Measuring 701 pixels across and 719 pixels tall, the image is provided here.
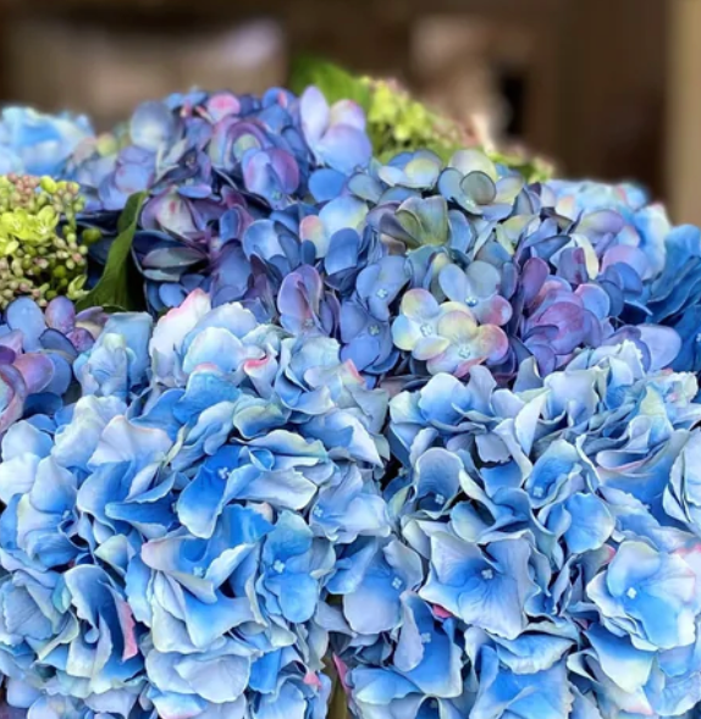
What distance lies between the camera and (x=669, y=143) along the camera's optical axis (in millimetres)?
7170

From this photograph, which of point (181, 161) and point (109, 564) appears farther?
point (181, 161)

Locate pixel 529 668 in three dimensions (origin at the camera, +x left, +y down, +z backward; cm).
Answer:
(-6, 10, -51)

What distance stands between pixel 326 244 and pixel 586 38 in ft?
27.9

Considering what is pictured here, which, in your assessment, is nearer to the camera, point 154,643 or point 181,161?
point 154,643

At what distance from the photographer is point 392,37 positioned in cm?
894

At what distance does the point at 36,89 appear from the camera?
28.3 ft

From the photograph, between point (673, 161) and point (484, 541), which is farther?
point (673, 161)

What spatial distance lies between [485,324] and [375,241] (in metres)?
0.05

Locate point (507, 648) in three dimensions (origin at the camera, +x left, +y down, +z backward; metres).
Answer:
(-0.05, 0.09, -0.51)

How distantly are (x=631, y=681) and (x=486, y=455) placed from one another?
9 centimetres

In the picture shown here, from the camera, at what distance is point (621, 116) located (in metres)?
8.09

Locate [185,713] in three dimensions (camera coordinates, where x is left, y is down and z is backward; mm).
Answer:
(53, 113, -495)

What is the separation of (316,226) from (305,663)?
16 centimetres

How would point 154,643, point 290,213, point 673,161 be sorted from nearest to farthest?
1. point 154,643
2. point 290,213
3. point 673,161

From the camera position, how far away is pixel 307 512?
19.8 inches

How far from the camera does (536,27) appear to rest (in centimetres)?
916

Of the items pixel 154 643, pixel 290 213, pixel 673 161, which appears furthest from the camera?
pixel 673 161

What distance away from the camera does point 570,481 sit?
507 mm

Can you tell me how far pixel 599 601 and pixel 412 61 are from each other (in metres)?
8.83

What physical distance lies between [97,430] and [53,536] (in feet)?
0.12

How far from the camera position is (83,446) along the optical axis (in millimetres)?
501

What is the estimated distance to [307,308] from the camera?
55 centimetres
